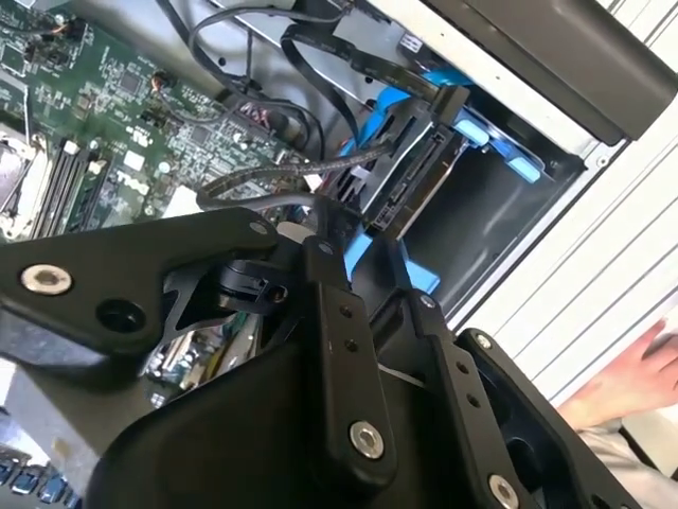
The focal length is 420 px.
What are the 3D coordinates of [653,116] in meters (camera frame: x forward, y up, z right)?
(0.171, 0.056, 0.130)

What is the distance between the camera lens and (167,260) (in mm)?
86

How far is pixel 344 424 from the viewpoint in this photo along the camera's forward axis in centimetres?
6.6

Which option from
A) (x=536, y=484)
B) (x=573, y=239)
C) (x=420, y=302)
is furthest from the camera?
(x=573, y=239)

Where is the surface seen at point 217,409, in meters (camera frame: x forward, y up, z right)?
(0.068, -0.025, -0.019)

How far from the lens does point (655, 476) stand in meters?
0.708

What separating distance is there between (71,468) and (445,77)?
17.4 cm

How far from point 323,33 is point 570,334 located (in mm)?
390

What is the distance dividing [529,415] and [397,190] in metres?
0.131

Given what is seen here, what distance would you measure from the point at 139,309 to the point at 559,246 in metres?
0.391

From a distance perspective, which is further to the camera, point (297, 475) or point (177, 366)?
point (177, 366)

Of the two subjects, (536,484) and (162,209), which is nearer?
(536,484)

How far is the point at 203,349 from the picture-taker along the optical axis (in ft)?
1.331

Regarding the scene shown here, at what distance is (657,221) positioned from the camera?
1.214 feet

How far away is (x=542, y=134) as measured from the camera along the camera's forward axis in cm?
17.6

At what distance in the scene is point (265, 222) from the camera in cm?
11.8

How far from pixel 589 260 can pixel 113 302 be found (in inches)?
16.49

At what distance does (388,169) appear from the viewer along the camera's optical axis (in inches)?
8.34

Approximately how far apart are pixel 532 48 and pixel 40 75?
0.330 meters

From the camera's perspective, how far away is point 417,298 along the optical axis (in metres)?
0.124

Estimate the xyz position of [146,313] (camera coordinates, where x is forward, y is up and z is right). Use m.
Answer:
(0.072, -0.010, -0.033)

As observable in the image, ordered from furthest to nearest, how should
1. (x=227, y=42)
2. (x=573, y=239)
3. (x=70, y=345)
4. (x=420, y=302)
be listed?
(x=573, y=239) > (x=227, y=42) > (x=420, y=302) > (x=70, y=345)
